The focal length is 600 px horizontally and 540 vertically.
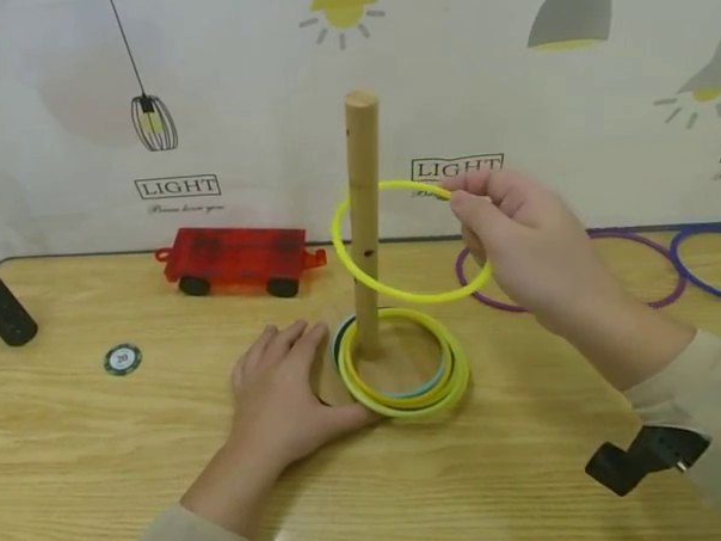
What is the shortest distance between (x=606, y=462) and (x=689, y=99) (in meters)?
0.371

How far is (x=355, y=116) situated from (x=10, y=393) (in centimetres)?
49.1

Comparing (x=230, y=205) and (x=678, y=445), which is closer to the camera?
(x=678, y=445)

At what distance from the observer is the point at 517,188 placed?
413 millimetres

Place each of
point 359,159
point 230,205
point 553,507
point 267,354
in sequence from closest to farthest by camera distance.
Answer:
point 359,159
point 553,507
point 267,354
point 230,205

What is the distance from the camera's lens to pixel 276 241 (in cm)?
67.5

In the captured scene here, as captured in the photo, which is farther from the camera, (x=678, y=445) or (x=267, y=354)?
(x=267, y=354)

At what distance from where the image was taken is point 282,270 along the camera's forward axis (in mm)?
657

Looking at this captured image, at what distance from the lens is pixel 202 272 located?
649 millimetres

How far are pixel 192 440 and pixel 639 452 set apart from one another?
354mm

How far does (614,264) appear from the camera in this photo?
67.0 cm

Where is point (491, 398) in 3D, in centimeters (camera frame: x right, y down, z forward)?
(11.4, 12.7, 58.3)

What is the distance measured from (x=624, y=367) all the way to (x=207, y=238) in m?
0.443

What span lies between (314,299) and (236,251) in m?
0.109

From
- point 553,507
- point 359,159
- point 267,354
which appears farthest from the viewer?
point 267,354

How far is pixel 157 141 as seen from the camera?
0.571 m

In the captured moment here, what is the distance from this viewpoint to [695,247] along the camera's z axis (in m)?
0.689

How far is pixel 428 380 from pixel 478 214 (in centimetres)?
22.6

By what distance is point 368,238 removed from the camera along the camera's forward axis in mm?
440

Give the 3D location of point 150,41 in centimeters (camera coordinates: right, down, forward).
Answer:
(-18.2, -22.3, 48.7)

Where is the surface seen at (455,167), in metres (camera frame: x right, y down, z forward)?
(0.095, -0.117, 0.629)

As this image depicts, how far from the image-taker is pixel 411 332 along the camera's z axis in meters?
0.623
